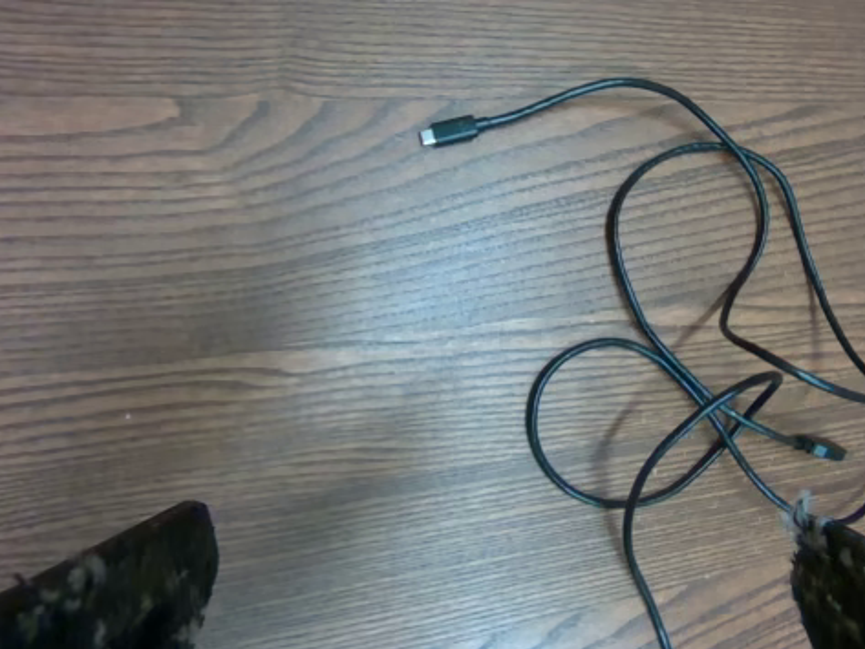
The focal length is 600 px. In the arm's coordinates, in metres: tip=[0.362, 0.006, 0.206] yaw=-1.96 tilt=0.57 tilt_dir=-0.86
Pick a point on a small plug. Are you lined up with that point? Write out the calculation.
Small plug: at (448, 130)
Where the gripper would land: (393, 414)
Offset right in the picture ≈ 0.025 m
Offset up in the picture ≈ 0.147 m
Picture right, in the arm's axes = (cos(yaw), sin(yaw)) = (cos(-1.96), sin(-1.96)) = (-0.379, -0.925)
Picture up, in the arm's axes = (-sin(yaw), cos(yaw)) = (0.925, -0.379)
Move = offset right · picture right + offset up · picture up = 0.025 · (-0.379, -0.925) + 0.147 · (0.925, -0.379) = (0.127, -0.079) m
Goal = tip + move = (0.362, 0.006) + (0.127, -0.079) = (0.489, -0.073) m
Distance to move = √(0.127² + (-0.079)²) = 0.150 m
Lined up (within 0.02 m)? 0.150 ≥ 0.02, so no
